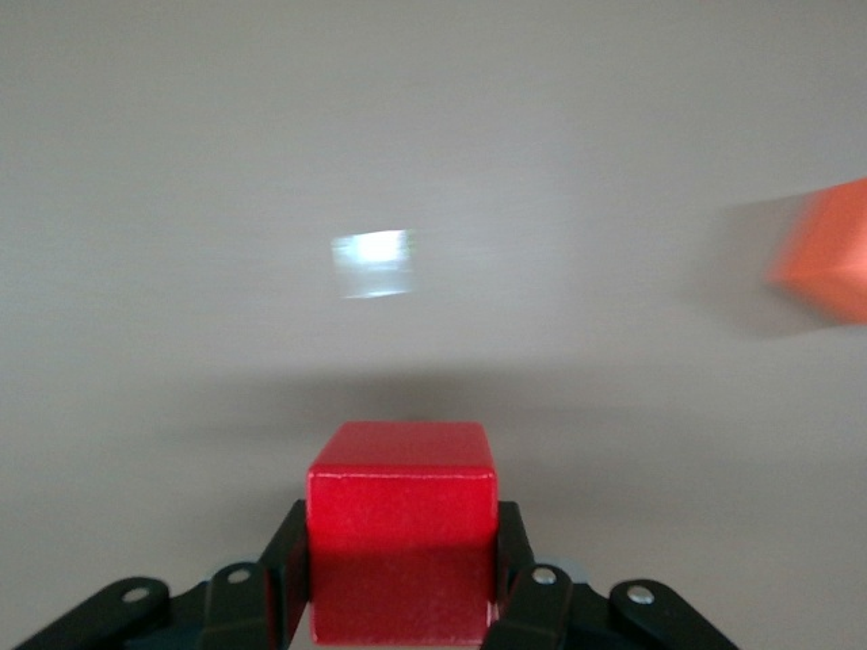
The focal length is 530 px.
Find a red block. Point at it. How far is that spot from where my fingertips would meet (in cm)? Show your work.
Where the fingertips would meet: at (404, 529), depth ≈ 16.4 cm
Red block: at (401, 493), depth ≈ 13.8 cm
Ahead = object depth − fingertip depth = 13.8 − 16.4 = -2.6 cm
Right of the fingertips ≈ 0.1 cm
Down from the fingertips ≈ -1.9 cm
Total distance = √(ahead² + right² + down²) = √((-2.6)² + 0.1² + (-1.9)²) = 3.2 cm
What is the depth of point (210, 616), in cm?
9.7
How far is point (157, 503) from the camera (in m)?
0.249
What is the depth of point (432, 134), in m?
0.248
